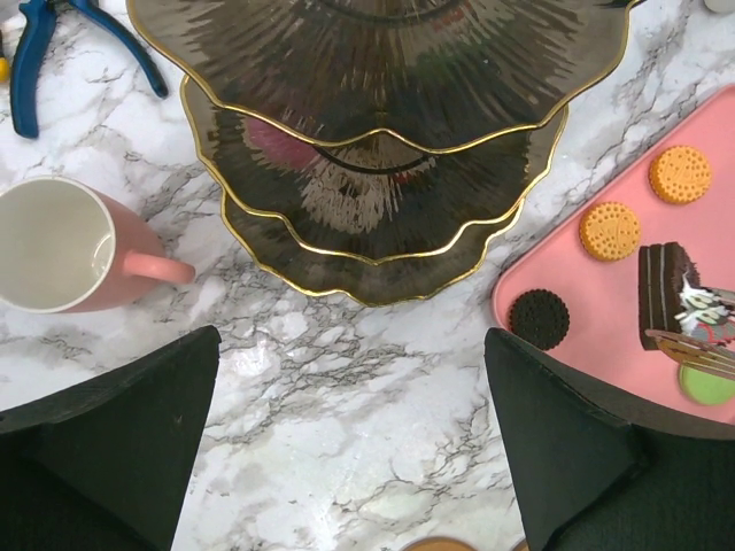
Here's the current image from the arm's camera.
Which of the image's two halves, right or left, should you print if you want the yellow cookie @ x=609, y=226 out of the print? Answer: Left
On the horizontal interval spanning the centers of the yellow cookie and the pink mug, which end, right or left, is the pink mug at? Answer: Left
To move the pink mug closer to the middle of the picture, which way would it have to go, left or right? Answer: Right
